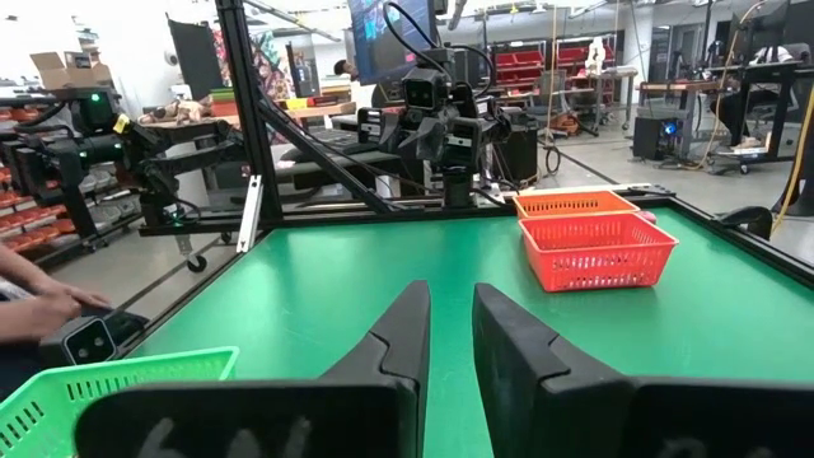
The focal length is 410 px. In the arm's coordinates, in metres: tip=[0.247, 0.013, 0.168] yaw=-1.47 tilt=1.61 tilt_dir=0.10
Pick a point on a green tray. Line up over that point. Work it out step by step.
Green tray: at (41, 411)
Spot straight below the gripper: below the image
Gap right in the image ≈ -0.304 m
Gap up in the image ≈ 0.151 m
Image right, in the arm's axes = (cos(yaw), sin(yaw)) = (cos(-1.47), sin(-1.47)) = (0.101, -0.995)
Image up, in the arm's axes = (-sin(yaw), cos(yaw)) = (0.995, 0.101)
Move = gap right × image right + gap up × image up = -0.304 × (0.101, -0.995) + 0.151 × (0.995, 0.101) = (0.120, 0.318) m
Target = tip + move = (0.247, 0.013) + (0.120, 0.318) = (0.367, 0.331) m
Length of the move = √(0.120² + 0.318²) = 0.340 m
Lined up before moving (within 0.02 m)? 0.340 ≥ 0.02, so no
